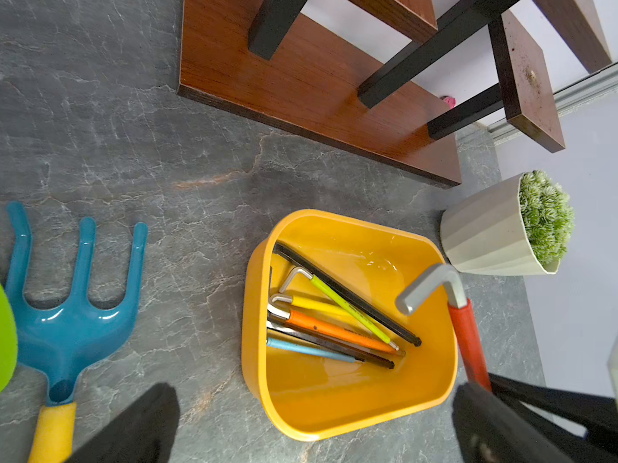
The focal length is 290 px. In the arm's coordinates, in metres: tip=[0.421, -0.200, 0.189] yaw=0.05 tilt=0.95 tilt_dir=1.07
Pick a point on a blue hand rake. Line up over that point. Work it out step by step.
Blue hand rake: at (70, 335)
Where the gripper would land: (184, 358)
Gap right in the image ~ -0.073 m
Gap up in the image ~ 0.018 m
Image right, in the arm's axes = (cos(yaw), sin(yaw)) = (cos(0.05), sin(0.05)) = (0.999, 0.050)
Image up, in the arm's axes = (-sin(yaw), cos(yaw)) = (-0.050, 0.999)
Move = gap right * image right + gap up * image up = -0.073 * (0.999, 0.050) + 0.018 * (-0.050, 0.999) = (-0.074, 0.014) m
Goal = tip + move = (0.421, -0.200) + (-0.074, 0.014) = (0.347, -0.186) m
Distance to move = sqrt((-0.074)**2 + 0.014**2) = 0.075 m
Lined up before the move (within 0.02 m)? 0.075 >= 0.02, so no
